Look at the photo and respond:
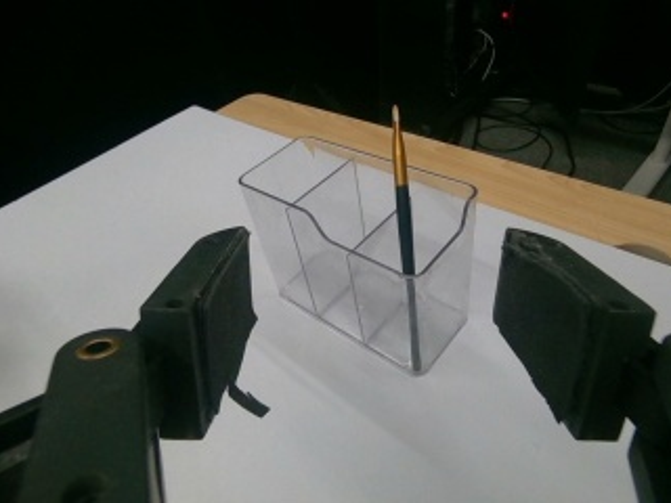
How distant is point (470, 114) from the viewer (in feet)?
5.966

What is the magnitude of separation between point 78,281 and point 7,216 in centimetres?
17.4

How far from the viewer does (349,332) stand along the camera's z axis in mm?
296

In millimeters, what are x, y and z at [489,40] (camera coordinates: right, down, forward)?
(588, -805, 1727)

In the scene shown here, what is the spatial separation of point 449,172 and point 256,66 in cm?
100.6

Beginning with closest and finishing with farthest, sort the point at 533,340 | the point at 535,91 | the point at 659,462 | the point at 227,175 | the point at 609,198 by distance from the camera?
the point at 659,462 < the point at 533,340 < the point at 609,198 < the point at 227,175 < the point at 535,91

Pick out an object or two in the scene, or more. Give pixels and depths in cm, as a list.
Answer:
- thin paintbrush (403, 210): 25.4 cm
- organiser (363, 246): 24.7 cm

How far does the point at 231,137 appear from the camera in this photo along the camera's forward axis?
0.540 metres

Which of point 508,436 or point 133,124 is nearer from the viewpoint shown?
point 508,436

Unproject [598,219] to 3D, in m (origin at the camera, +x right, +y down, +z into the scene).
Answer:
(0.219, -0.027, 0.377)

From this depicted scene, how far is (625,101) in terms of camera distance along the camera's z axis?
173.8 centimetres

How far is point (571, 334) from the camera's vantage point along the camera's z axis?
0.250ft

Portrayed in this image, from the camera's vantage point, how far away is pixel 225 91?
1.228 m

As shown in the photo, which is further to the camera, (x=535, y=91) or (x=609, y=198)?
(x=535, y=91)

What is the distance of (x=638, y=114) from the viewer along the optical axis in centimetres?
168.4

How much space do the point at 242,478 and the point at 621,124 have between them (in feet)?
6.289

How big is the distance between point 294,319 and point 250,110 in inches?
16.05

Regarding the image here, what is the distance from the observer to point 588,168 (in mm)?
1529
